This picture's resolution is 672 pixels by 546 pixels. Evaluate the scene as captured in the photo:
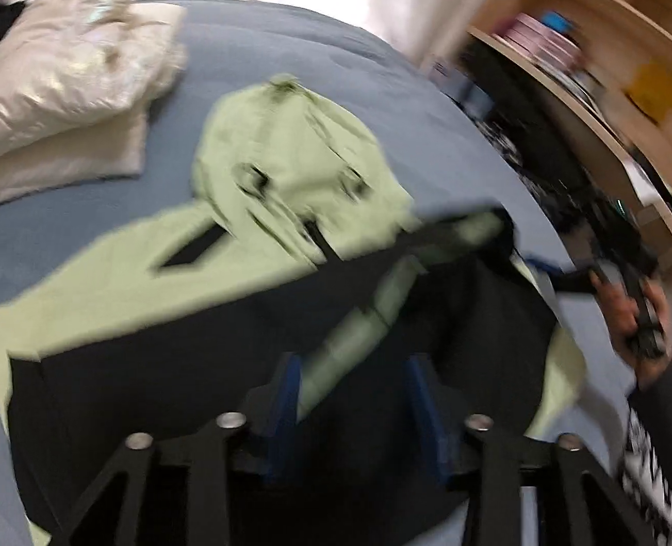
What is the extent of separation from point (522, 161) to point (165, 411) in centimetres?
116.5

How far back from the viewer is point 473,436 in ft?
0.22

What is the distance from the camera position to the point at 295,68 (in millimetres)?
520

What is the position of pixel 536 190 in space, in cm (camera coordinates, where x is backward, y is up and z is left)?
(-85.6, 27.3, -64.4)

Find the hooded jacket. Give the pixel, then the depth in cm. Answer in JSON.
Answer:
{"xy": [260, 262], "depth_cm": 26.0}

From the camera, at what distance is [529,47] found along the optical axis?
814 mm

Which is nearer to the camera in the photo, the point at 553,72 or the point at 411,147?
the point at 411,147

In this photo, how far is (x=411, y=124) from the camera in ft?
1.84

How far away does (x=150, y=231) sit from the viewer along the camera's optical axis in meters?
0.23

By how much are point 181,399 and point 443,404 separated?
0.15m

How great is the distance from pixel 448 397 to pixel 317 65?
2.216 feet

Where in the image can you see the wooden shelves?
(662, 87)

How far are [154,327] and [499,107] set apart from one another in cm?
118.3

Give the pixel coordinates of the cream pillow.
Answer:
[64,102]

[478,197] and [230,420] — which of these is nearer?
[230,420]

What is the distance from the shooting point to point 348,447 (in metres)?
0.18

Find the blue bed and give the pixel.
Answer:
(69,242)

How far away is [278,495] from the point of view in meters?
0.15

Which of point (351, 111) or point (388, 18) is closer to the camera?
point (351, 111)

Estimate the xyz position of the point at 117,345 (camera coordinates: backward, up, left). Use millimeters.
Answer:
(-167, -46, 142)

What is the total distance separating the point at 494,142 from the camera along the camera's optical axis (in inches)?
36.84
